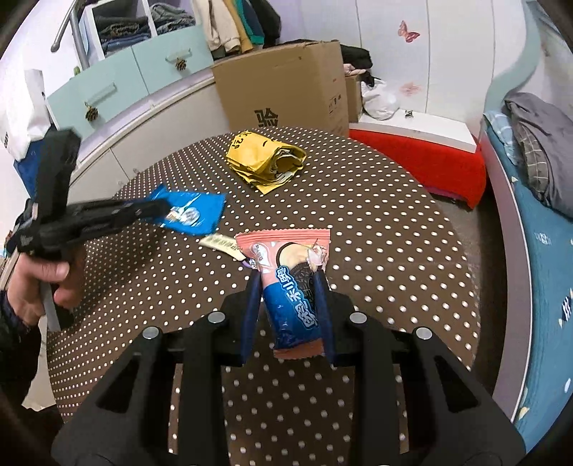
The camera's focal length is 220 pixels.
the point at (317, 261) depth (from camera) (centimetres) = 12.6
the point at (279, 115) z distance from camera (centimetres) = 76.5
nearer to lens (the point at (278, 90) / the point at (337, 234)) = point at (337, 234)
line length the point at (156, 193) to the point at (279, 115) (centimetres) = 66.2
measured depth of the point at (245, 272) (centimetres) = 17.6
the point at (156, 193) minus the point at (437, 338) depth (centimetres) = 16.6
